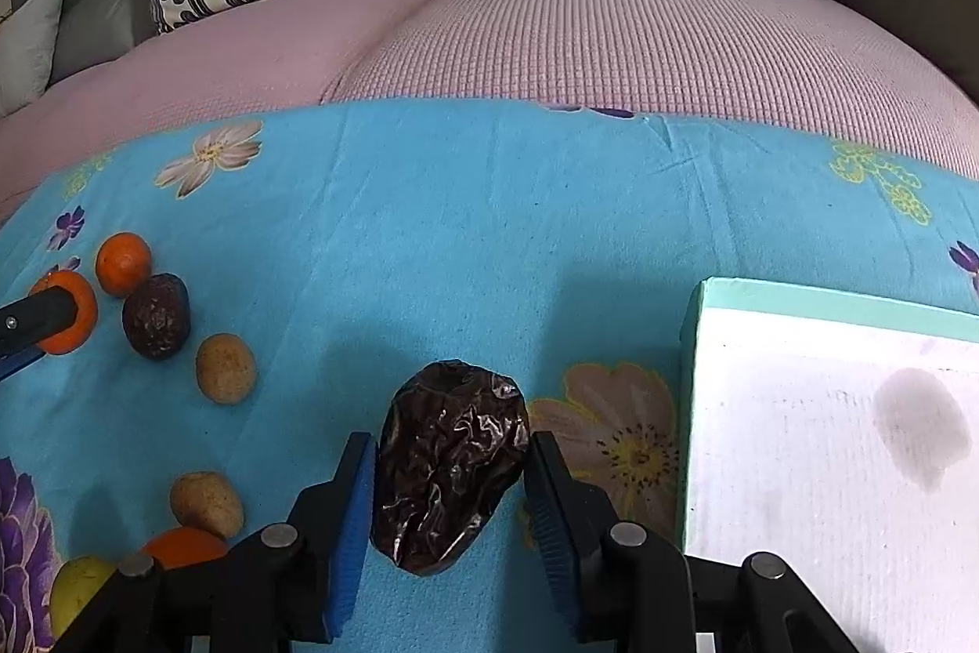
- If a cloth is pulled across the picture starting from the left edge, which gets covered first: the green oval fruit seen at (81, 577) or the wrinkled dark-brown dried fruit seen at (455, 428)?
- The green oval fruit.
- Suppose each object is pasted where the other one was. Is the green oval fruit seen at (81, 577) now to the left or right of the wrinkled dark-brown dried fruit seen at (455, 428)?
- Right.
